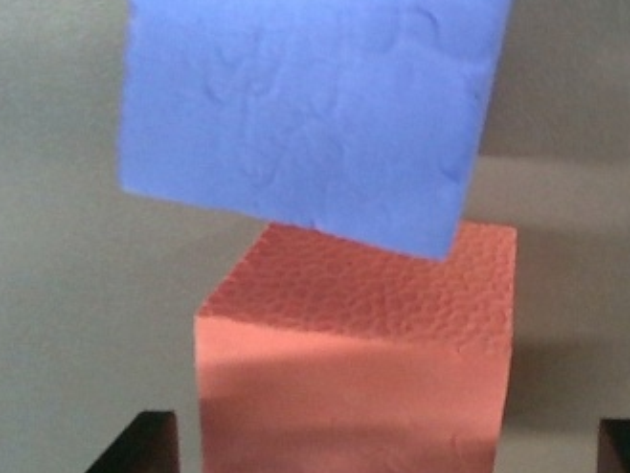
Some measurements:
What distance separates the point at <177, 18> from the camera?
11.9 cm
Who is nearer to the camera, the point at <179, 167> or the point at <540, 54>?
the point at <179, 167>
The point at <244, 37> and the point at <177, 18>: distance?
1.1 cm
